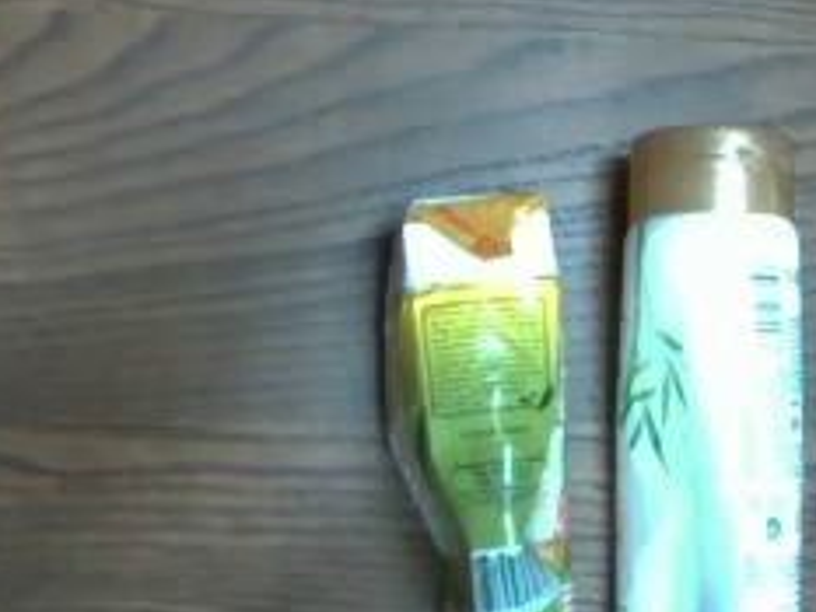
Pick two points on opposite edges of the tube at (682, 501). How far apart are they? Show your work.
Real size ≈ 5.2 cm
Endpoints: (618, 501), (800, 501)
Apparent size = 800 - 618 = 182 px
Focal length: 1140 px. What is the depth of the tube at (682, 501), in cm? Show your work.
Distance = focal length * real size / apparent size = 1140 * 5.2 / 182 = 32.6 cm
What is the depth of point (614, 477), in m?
0.35
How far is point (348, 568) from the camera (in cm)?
33.7
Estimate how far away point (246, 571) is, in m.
0.33
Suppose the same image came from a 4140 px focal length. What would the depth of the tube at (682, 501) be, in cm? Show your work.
Distance = focal length * real size / apparent size = 4140 * 5.2 / 182 = 118.3 cm
